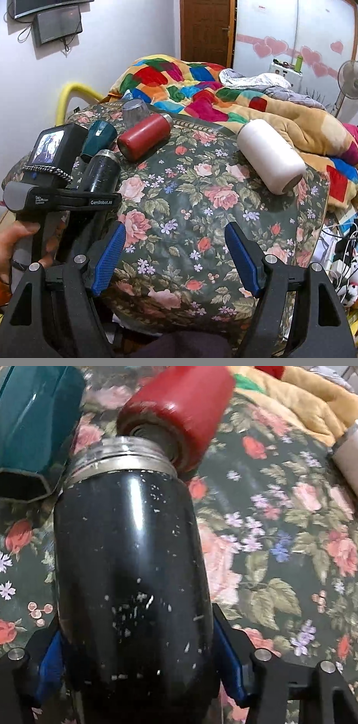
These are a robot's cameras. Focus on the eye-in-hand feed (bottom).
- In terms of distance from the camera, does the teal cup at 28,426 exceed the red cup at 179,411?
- Nope.
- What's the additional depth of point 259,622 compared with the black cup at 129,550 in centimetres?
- 7.3 centimetres.
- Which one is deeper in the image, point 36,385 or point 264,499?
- Point 264,499.
